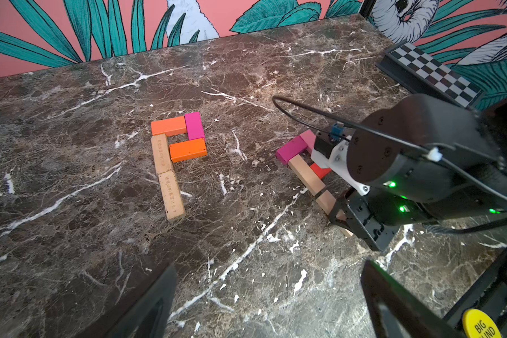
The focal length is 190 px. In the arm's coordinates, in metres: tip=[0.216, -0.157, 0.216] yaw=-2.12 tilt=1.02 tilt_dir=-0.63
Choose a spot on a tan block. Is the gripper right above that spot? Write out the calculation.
Tan block: at (174, 206)
Spot straight below the gripper: (249, 281)
Offset right in the image: about -0.118 m
Offset up in the image: about 0.093 m
Image right, in the arm's axes = (cos(yaw), sin(yaw)) = (cos(-2.12), sin(-2.12)) = (-0.522, -0.853)
Image up, in the arm's axes = (-sin(yaw), cos(yaw)) = (0.853, -0.522)
Move = offset right * image right + offset up * image up = -0.118 * (-0.522, -0.853) + 0.093 * (0.853, -0.522) = (0.141, 0.052) m
Target = tip + move = (0.216, -0.157) + (0.141, 0.052) = (0.357, -0.105) m
Length of the move = sqrt(0.141^2 + 0.052^2) = 0.150 m
Lined up (within 0.02 m)? 0.150 >= 0.02, so no
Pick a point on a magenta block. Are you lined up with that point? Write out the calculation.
Magenta block: at (193, 120)
Spot straight below the gripper: (249, 281)
Offset right in the image: about -0.120 m
Offset up in the image: about 0.253 m
Image right, in the arm's axes = (cos(yaw), sin(yaw)) = (cos(-2.12), sin(-2.12)) = (-0.522, -0.853)
Image up, in the arm's axes = (-sin(yaw), cos(yaw)) = (0.853, -0.522)
Move = offset right * image right + offset up * image up = -0.120 * (-0.522, -0.853) + 0.253 * (0.853, -0.522) = (0.278, -0.030) m
Target = tip + move = (0.216, -0.157) + (0.278, -0.030) = (0.494, -0.187) m
Length of the move = sqrt(0.278^2 + (-0.030)^2) = 0.280 m
Lined up (within 0.02 m)? 0.280 >= 0.02, so no
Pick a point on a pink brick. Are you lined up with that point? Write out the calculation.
Pink brick: at (308, 135)
Spot straight below the gripper: (249, 281)
Offset right in the image: about 0.110 m
Offset up in the image: about 0.238 m
Image right, in the arm's axes = (cos(yaw), sin(yaw)) = (cos(-2.12), sin(-2.12)) = (-0.522, -0.853)
Image up, in the arm's axes = (-sin(yaw), cos(yaw)) = (0.853, -0.522)
Move = offset right * image right + offset up * image up = 0.110 * (-0.522, -0.853) + 0.238 * (0.853, -0.522) = (0.146, -0.218) m
Target = tip + move = (0.216, -0.157) + (0.146, -0.218) = (0.362, -0.375) m
Length of the move = sqrt(0.146^2 + (-0.218)^2) = 0.262 m
Lined up (within 0.02 m)? 0.262 >= 0.02, so no
